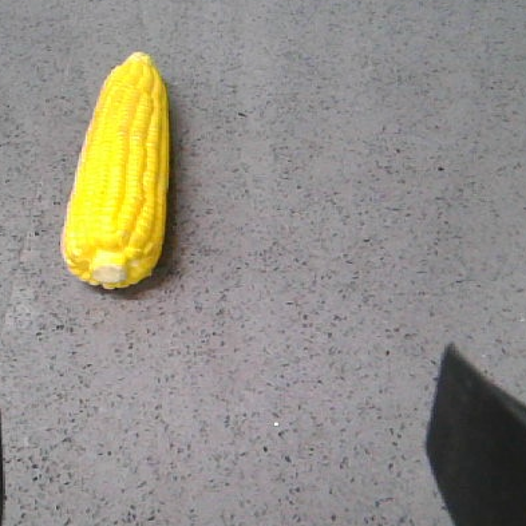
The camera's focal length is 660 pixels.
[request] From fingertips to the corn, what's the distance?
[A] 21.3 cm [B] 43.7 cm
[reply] A
